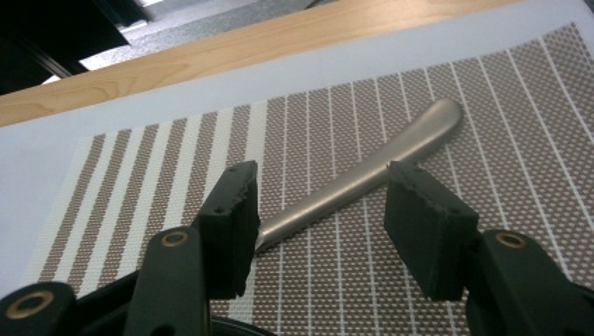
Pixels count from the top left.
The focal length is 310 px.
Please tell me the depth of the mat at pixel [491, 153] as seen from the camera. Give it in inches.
Close to 5.0 in.
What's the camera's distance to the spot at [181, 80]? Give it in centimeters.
Around 25.7 cm.
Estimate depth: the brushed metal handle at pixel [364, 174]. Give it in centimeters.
Approximately 13.5 cm.
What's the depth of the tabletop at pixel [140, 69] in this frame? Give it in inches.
Maybe 11.3 in.
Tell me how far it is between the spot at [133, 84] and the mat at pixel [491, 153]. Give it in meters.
Approximately 0.283 m.
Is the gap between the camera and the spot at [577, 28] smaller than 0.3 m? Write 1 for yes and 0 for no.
1
